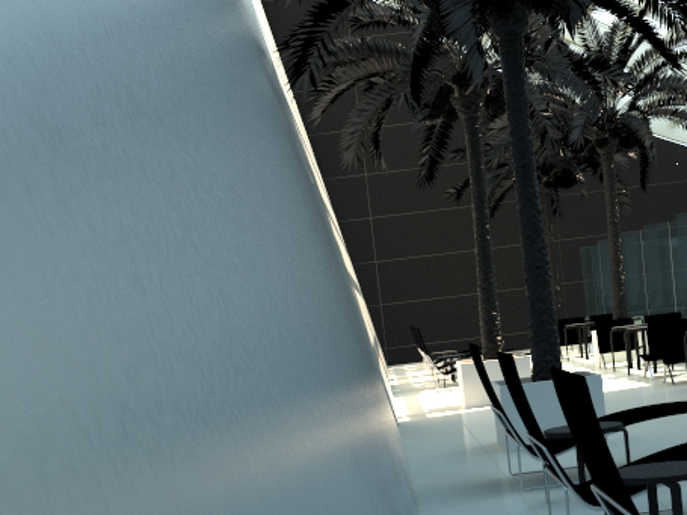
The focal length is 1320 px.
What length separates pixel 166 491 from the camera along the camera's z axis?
1.02m

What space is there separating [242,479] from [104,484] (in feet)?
2.01

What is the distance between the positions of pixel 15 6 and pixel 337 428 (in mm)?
2464

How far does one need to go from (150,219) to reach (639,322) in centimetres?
2897

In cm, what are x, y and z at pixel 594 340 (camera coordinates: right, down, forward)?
(510, 169, 2676)

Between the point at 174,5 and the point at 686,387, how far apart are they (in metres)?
15.8

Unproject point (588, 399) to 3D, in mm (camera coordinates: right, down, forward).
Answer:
(896, 516, 4780)

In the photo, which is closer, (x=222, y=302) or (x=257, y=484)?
(x=257, y=484)

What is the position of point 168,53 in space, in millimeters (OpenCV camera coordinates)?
(-313, -357, 2478)

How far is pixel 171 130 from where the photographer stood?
2.04 meters

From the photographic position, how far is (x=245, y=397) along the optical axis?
5.71 feet

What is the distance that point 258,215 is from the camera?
3426 millimetres

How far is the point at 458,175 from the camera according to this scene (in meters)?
38.0

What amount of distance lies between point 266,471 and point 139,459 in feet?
2.37

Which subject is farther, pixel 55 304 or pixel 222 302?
pixel 222 302

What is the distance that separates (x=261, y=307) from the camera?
2.51 metres

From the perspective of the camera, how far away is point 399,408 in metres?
20.3

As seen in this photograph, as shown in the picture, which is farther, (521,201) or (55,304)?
(521,201)

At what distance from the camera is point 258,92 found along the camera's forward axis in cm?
708

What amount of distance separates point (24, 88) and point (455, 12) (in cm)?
1126

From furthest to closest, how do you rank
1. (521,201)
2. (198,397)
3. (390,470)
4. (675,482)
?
(521,201) → (390,470) → (675,482) → (198,397)

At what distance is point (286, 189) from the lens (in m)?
6.05

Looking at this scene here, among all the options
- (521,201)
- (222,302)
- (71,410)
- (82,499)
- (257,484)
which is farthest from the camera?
(521,201)
